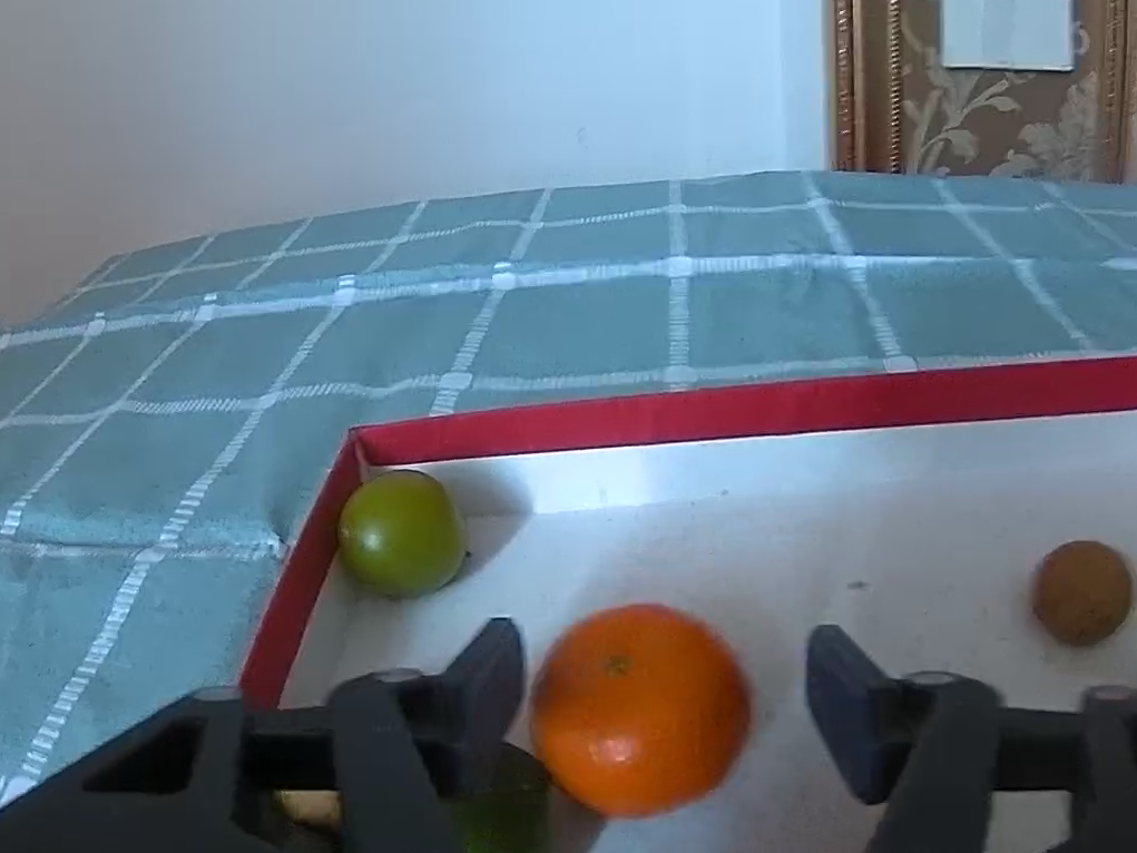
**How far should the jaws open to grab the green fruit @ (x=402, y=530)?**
3.5 centimeters

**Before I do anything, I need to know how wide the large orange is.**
4.2 centimeters

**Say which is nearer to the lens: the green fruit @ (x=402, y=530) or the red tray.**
the green fruit

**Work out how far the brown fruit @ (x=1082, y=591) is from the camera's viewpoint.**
18.0 centimeters

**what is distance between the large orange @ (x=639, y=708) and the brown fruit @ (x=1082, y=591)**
11.2 centimeters

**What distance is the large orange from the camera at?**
14.4 centimeters

